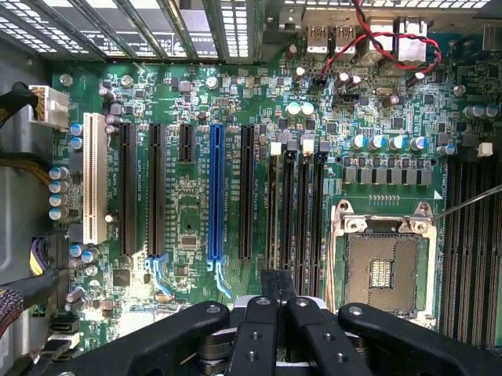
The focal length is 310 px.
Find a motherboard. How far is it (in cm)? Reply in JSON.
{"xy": [216, 175], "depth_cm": 20.6}
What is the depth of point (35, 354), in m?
0.21
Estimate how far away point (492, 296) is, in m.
0.21
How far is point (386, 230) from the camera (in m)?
0.21
